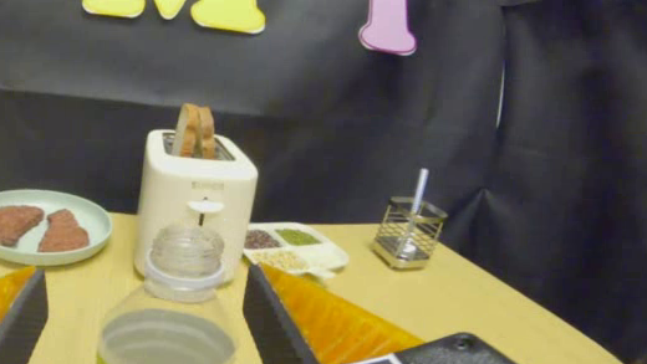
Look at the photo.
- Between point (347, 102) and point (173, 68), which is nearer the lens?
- point (173, 68)
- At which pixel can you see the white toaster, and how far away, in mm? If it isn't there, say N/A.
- (194, 196), 391 millimetres
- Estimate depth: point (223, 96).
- 678 millimetres
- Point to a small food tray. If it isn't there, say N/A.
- (296, 249)
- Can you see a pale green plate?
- yes
